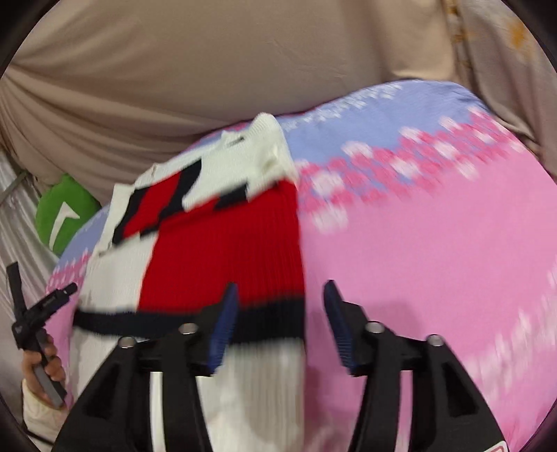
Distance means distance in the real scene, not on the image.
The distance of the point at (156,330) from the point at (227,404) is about 0.115 m.
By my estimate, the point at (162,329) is 0.186 m from the camera.
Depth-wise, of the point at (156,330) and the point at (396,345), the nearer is the point at (396,345).
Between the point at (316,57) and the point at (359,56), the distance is 0.096 m.
